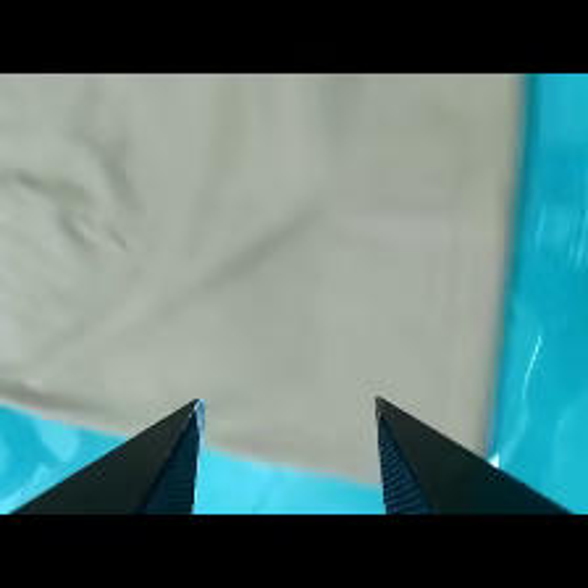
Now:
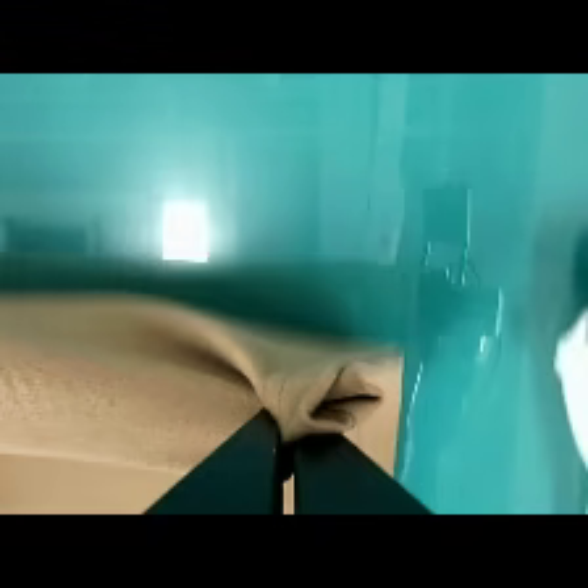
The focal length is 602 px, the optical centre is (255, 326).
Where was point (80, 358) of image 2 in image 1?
out of view
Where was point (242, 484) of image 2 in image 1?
on the gripper
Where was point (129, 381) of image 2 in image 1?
out of view
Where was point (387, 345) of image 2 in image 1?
out of view
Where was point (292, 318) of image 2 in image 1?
out of view
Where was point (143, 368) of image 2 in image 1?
out of view
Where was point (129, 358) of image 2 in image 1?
out of view
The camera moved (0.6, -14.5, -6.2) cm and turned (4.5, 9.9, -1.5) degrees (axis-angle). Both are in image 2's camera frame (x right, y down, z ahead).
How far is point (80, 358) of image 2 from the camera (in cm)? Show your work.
Same point in image 1: out of view, so can't triangulate
Depth by eye ≈ 23.3 cm
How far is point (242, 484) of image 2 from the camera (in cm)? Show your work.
Same point in image 1: it moves with the camera, so can't triangulate
Depth by eye ≈ 11.6 cm
